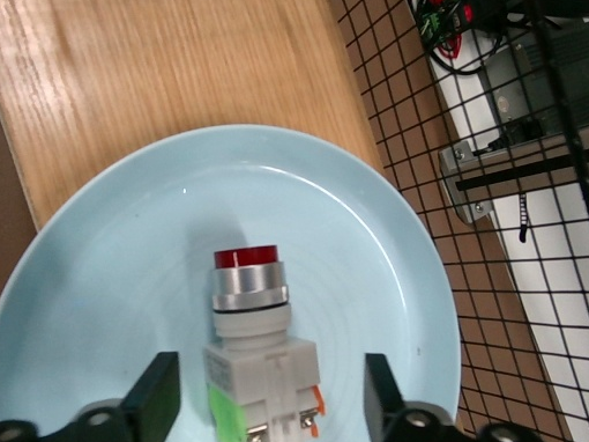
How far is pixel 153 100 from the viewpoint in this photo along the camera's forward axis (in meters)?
0.175

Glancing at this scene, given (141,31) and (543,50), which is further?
(141,31)

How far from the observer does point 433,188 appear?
1.467 ft

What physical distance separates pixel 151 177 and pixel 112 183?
0.051 feet

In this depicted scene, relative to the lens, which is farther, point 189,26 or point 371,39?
point 371,39

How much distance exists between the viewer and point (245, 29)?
196mm

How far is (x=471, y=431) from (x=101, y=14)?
0.469 metres

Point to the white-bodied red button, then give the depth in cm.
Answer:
(255, 341), 14.5 cm

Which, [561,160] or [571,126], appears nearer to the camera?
[571,126]

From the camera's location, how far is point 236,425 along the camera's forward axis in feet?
0.460

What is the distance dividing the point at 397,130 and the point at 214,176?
295 mm

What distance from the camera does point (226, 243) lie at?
0.587ft

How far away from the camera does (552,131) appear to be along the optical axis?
1.529ft

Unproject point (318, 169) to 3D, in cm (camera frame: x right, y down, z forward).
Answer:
(1.0, -2.2, 19.1)

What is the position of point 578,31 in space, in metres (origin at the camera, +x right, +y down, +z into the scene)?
(0.324, -0.216, 0.503)

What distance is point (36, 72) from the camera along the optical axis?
157mm

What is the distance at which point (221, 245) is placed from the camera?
7.00 inches

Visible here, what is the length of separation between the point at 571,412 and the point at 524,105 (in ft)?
1.158
